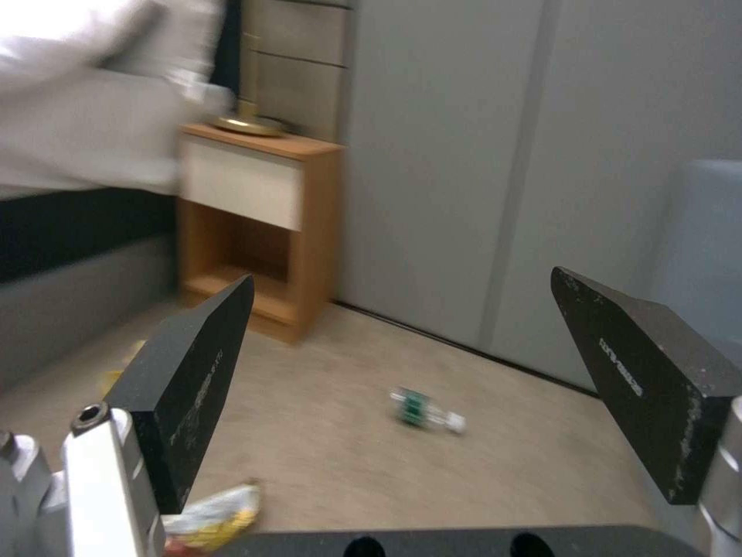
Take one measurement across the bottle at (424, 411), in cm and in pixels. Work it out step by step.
Real size ~ 17.5 cm
Edges: (393, 402), (464, 423)
Apparent size = sqrt((464 - 393)**2 + (423 - 402)**2) = 74 px
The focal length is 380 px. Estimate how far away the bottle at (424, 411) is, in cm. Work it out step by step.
Distance = focal length * real size / apparent size = 380 * 17.5 / 74 = 89.9 cm
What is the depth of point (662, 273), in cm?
83.8
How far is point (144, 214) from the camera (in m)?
1.11
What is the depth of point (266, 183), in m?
0.86
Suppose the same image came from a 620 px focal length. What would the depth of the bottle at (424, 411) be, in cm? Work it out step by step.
Distance = focal length * real size / apparent size = 620 * 17.5 / 74 = 146.6 cm
